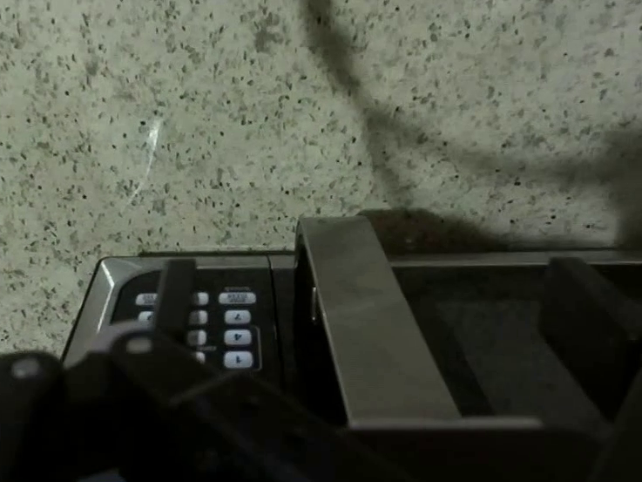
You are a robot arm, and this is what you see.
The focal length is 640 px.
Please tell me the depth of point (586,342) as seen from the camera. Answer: In camera coordinates, point (586,342) has a depth of 5.8 inches.
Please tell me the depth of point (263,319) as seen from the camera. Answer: In camera coordinates, point (263,319) has a depth of 10.6 inches.
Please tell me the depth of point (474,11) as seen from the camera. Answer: In camera coordinates, point (474,11) has a depth of 12.5 inches.
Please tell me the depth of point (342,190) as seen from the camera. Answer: In camera coordinates, point (342,190) has a depth of 13.7 inches.
